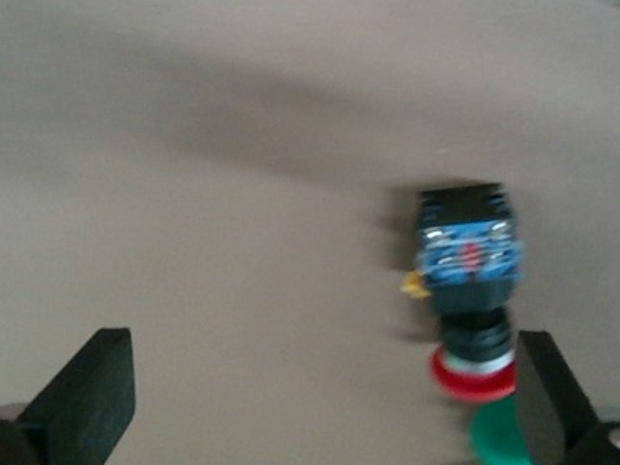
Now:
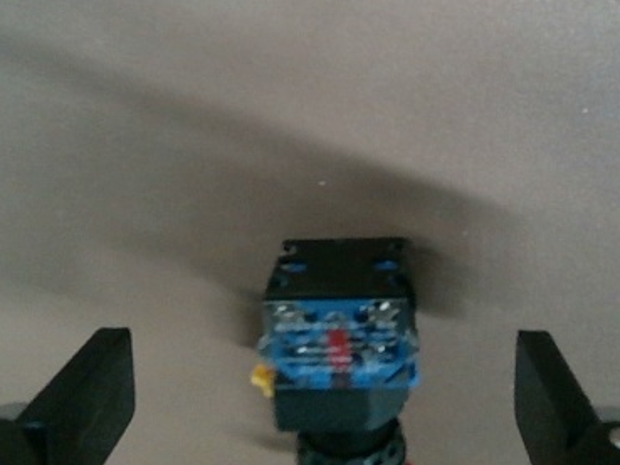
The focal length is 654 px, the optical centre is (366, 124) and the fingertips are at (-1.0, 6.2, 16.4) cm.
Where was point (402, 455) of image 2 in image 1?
[509, 329]
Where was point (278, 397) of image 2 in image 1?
[429, 292]
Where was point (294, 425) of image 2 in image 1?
[442, 309]
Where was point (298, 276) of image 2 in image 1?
[437, 212]
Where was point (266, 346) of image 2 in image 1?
[421, 259]
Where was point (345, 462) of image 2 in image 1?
[476, 333]
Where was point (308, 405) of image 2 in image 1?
[450, 295]
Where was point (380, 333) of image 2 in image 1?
[498, 242]
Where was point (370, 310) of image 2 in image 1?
[490, 229]
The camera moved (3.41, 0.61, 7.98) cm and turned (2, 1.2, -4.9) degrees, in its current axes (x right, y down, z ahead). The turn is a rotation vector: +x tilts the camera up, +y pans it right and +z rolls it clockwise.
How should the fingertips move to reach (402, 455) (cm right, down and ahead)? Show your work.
Match in image 1: (509, 329)
Lens distortion: small
With the camera's turn undone = (509, 329) rotated by (-2, -1.2, 4.9) degrees = (477, 364)
Shift in y = 364 - 455 = -91 px
Pixels from centre = 364 - 124 = 240 px
Depth = (focal length × move down - pixels from centre × move ahead) / shift = (654 × 0.61 - 240 × 7.98) / (-91) = (398.94 - 1915.2) / (-91) = -1516.26 / (-91) = 16.7 cm
Right of the camera = (x - centre x) × depth / focal length = (402 - 366) × 16.7 / 654 = 0.9 cm
Down from the camera = (y - centre y) × depth / focal length = (455 - 124) × 16.7 / 654 = 8.5 cm
From the fingertips = (right, down, depth) - fingertips = (0.9, 8.5, 16.7) - (-1.0, 6.2, 16.4) = (1.9, 2.3, 0.3) cm
Between the fingers? no
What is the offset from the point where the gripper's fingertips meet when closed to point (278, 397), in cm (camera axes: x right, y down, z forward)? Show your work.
Match in image 1: (429, 292)
Lens distortion: small
With the camera's turn undone = (429, 292) rotated by (-2, -1.2, 4.9) degrees = (400, 320)
Shift in x = 400 - 278 = 122 px
Pixels from centre = 400 - 366 = 34 px
Depth = (focal length × move right - pixels from centre × move ahead) / shift = (654 × 3.41 - 34 × 7.98) / 122 = (2230.14 - 271.32) / 122 = 1958.82 / 122 = 16.1 cm
Right of the camera = (x - centre x) × depth / focal length = (278 - 366) × 16.1 / 654 = -2.2 cm
Down from the camera = (y - centre y) × depth / focal length = (397 - 124) × 16.1 / 654 = 6.7 cm
From the fingertips = (right, down, depth) - fingertips = (-2.2, 6.7, 16.1) - (-1.0, 6.2, 16.4) = (-1.2, 0.5, -0.3) cm
Between the fingers? yes
